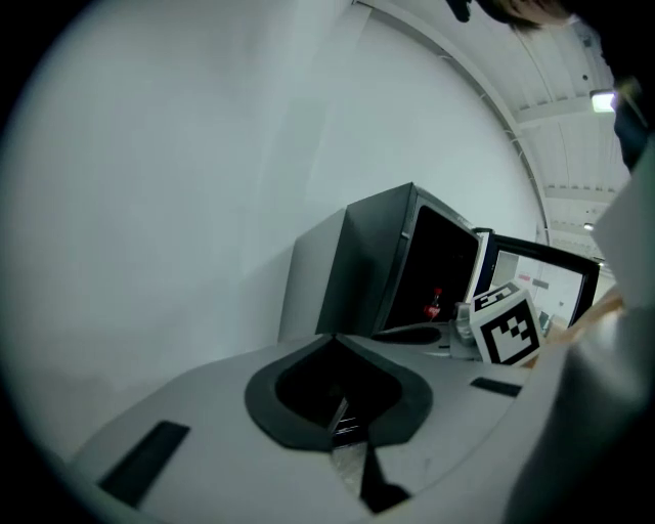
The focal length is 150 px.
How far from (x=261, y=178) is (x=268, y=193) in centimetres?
5.6

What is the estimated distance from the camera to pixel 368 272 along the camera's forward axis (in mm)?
380

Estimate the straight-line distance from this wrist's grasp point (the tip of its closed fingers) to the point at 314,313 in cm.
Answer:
59.1

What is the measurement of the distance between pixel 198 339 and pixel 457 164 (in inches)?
63.92

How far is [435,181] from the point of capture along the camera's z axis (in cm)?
69.3

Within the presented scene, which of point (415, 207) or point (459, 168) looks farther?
point (459, 168)

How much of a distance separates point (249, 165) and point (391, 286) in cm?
53.7

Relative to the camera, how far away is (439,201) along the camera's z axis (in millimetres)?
307

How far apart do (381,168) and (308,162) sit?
13.12 inches

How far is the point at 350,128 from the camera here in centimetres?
53.3

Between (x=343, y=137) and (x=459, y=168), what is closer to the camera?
(x=343, y=137)

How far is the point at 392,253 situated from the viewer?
30.5cm

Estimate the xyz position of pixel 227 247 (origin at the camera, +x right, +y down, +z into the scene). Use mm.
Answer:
(-319, -43, 443)

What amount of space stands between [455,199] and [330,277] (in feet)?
2.981

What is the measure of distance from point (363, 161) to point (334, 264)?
1.500 ft

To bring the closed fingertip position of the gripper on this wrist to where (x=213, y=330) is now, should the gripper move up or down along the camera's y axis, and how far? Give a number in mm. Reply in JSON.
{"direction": "down", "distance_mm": 201}

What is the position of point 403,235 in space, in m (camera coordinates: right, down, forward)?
(0.153, -0.050, 0.292)

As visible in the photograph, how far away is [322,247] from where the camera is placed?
0.616 m

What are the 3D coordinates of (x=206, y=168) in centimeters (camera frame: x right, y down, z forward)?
(-38.4, -29.2, 37.1)

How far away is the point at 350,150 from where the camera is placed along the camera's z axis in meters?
0.558

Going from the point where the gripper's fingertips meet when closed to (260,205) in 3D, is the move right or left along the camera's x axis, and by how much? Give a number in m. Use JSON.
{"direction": "left", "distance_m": 0.225}

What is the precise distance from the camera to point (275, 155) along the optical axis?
1.453 ft

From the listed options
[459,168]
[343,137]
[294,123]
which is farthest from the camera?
[459,168]

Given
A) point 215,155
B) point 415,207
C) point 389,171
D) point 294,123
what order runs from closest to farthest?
1. point 415,207
2. point 215,155
3. point 294,123
4. point 389,171

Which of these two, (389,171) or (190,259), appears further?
(389,171)

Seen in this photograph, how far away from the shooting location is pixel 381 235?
14.07 inches

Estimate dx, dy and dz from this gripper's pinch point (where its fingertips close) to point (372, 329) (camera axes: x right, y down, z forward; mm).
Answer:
(91, 100, 213)
